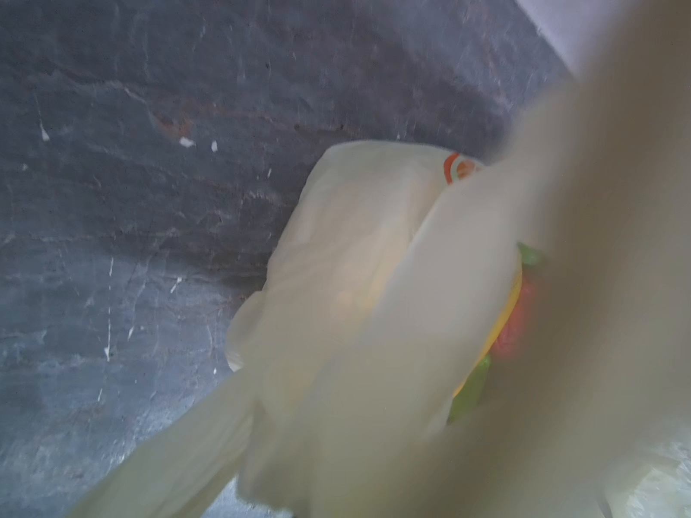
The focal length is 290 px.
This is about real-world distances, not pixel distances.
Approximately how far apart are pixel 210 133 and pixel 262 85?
44 mm

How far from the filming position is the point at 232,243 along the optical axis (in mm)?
180

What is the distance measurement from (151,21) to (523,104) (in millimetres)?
323

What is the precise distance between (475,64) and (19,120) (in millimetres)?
317

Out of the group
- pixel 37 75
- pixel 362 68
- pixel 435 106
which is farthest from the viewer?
pixel 435 106

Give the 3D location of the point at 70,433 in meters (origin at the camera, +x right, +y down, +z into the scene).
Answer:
(-0.137, 0.081, 0.154)

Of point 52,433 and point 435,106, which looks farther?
point 435,106

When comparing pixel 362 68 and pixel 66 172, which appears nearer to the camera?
pixel 66 172

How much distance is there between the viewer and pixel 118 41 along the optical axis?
0.152 metres

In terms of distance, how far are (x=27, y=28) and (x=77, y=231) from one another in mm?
90

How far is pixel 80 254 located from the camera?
0.496 feet

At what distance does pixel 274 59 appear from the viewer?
184 mm

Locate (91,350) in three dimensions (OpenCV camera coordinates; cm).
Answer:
(-12.9, 4.3, 15.5)

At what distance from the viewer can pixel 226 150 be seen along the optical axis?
17.6 centimetres

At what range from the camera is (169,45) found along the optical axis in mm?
161

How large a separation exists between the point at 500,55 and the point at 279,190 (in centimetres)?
25.8

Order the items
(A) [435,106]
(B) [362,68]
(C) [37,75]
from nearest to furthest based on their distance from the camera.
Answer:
1. (C) [37,75]
2. (B) [362,68]
3. (A) [435,106]

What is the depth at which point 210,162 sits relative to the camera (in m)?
0.173

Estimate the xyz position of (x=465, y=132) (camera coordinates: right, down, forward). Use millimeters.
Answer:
(111, -109, 257)

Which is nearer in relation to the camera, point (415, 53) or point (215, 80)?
point (215, 80)

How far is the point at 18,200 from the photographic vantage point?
0.141 meters

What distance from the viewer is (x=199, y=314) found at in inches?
6.88

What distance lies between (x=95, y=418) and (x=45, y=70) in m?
0.162
